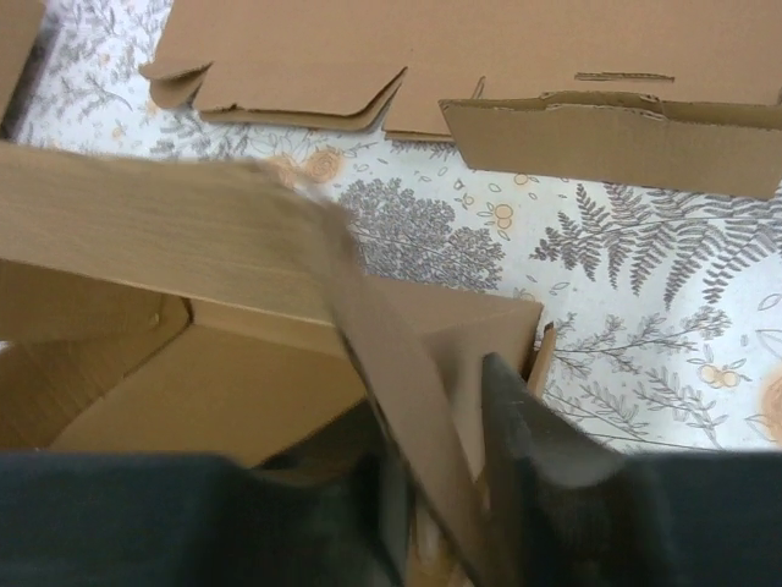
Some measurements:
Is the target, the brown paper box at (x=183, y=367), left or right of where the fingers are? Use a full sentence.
To line up with the brown paper box at (x=183, y=367), the gripper must shift left.

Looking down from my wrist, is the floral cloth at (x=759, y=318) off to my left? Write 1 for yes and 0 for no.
0

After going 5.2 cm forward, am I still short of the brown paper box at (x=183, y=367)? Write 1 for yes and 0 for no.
1

